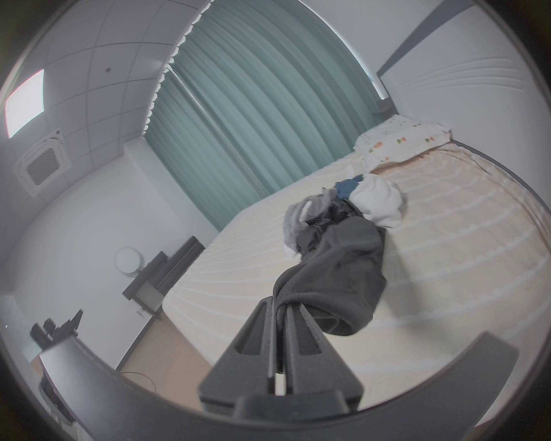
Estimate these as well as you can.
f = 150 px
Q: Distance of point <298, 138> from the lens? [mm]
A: 1480 millimetres
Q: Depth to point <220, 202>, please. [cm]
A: 254.9 centimetres
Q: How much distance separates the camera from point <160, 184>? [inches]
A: 93.9 inches
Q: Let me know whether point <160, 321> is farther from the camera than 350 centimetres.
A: no
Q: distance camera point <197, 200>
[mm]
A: 2749 millimetres
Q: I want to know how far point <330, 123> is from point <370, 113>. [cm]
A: 40.9 centimetres
